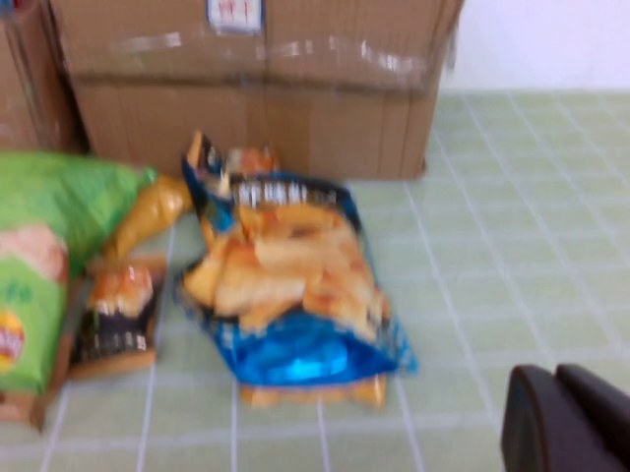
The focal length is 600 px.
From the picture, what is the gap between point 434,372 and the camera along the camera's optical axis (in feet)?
1.20

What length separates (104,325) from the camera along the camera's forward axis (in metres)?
0.36

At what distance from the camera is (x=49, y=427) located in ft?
1.09

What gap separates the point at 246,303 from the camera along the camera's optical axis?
0.31 m

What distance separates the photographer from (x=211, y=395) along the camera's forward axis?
34.9 cm

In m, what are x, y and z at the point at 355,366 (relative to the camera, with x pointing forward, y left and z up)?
(0.323, -0.023, -0.064)

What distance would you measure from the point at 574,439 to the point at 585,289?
1.203 feet

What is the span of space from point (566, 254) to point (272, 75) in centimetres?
25.8

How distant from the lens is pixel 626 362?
374mm

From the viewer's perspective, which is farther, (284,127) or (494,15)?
(494,15)

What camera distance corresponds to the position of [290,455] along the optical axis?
320mm

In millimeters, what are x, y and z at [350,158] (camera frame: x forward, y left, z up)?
(509, -32, 77)

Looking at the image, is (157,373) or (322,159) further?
(322,159)

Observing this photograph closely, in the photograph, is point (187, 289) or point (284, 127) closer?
point (187, 289)

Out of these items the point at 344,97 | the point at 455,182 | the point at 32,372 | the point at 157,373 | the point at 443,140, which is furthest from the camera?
the point at 443,140

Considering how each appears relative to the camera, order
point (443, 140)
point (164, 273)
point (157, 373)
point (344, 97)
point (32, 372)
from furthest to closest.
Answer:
point (443, 140), point (344, 97), point (164, 273), point (157, 373), point (32, 372)

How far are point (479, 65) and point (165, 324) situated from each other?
1.448ft

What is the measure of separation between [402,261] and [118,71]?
25.2 centimetres

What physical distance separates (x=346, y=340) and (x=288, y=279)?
0.144ft

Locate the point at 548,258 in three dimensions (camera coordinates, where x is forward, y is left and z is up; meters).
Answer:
(0.447, -0.175, -0.007)

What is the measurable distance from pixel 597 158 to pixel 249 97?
324mm

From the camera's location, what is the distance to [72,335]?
0.36 m

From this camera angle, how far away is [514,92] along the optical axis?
0.65 meters
